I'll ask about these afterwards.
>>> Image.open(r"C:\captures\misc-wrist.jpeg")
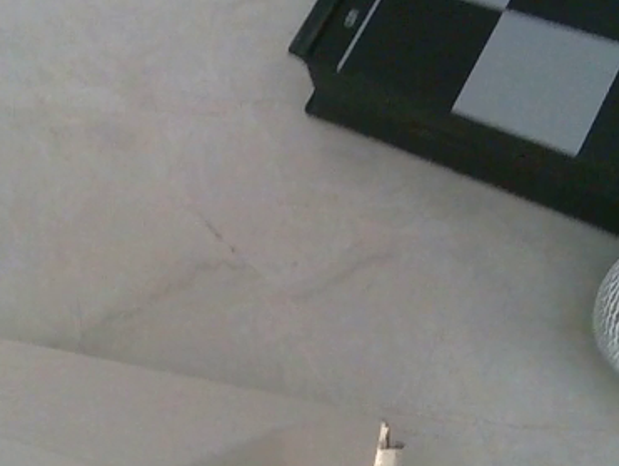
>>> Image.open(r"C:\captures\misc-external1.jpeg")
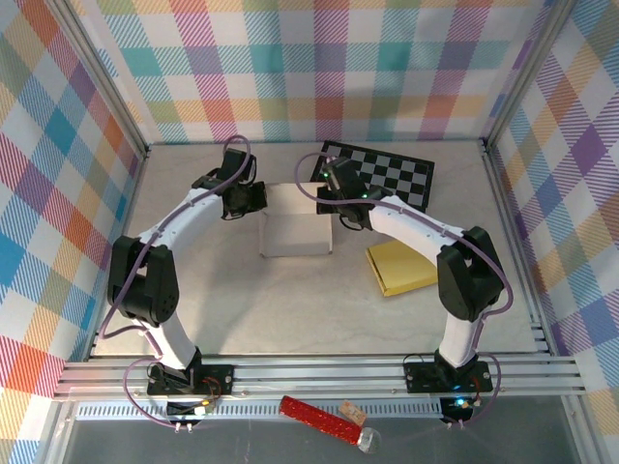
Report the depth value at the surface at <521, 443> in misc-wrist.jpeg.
Roughly 214 mm
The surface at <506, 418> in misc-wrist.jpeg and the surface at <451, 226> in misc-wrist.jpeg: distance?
Roughly 69 mm
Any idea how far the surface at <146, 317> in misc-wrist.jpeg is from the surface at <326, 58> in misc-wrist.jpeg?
Roughly 116 mm
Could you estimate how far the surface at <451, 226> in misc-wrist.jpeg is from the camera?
Roughly 243 mm
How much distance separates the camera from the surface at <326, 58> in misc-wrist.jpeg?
Roughly 227 mm
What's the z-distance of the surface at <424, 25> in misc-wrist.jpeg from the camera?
Roughly 226 mm
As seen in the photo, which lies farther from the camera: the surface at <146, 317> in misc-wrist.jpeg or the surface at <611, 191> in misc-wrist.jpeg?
The surface at <146, 317> in misc-wrist.jpeg
